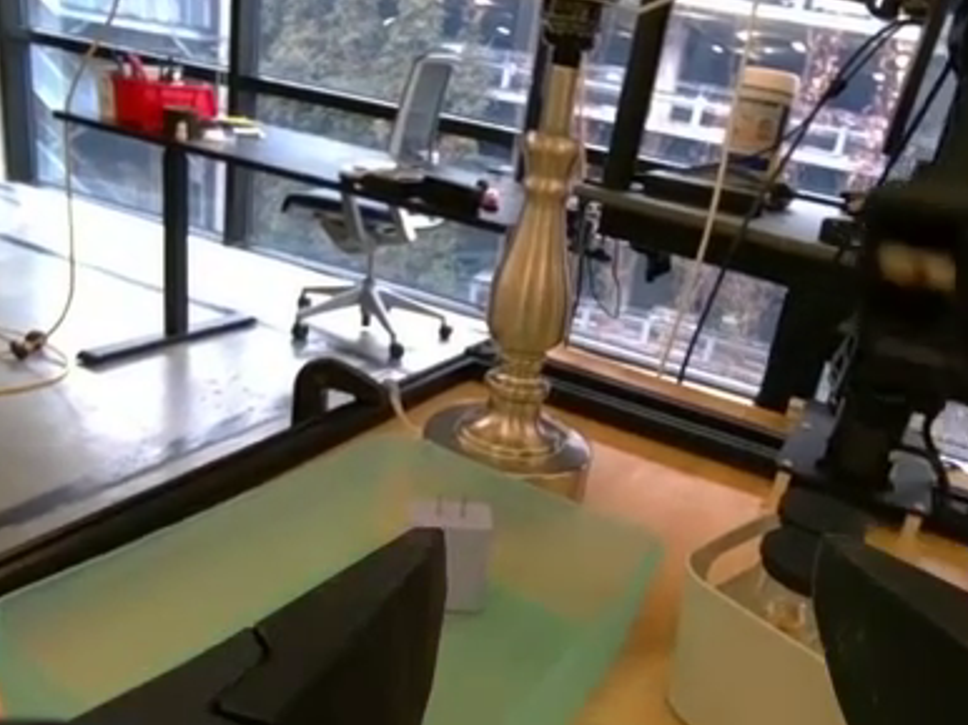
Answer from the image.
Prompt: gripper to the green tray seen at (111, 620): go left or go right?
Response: left

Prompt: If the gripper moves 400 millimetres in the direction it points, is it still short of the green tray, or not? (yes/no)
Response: No.

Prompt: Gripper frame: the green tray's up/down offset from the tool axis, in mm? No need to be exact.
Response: down: 139

